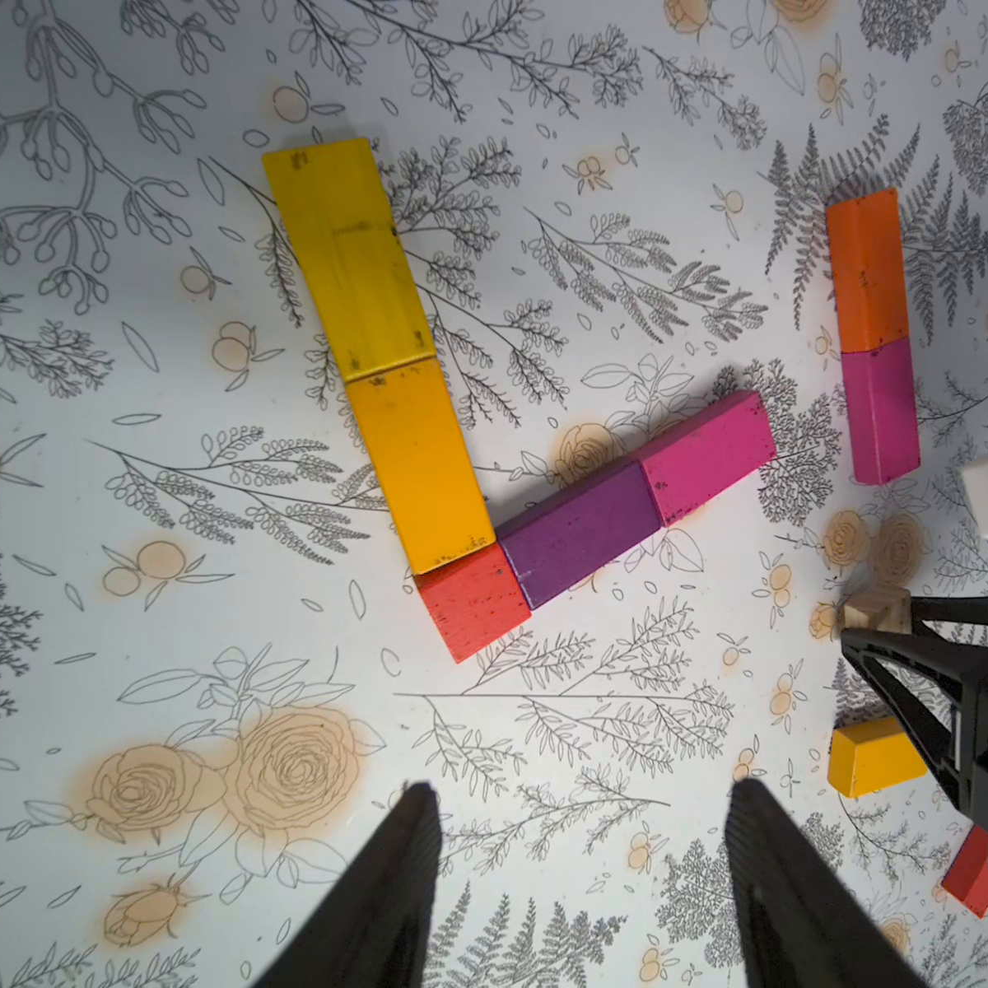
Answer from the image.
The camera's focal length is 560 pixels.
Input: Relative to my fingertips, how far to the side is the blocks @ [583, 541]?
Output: Right 0.2 cm.
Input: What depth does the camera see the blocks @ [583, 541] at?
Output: ~20.3 cm.
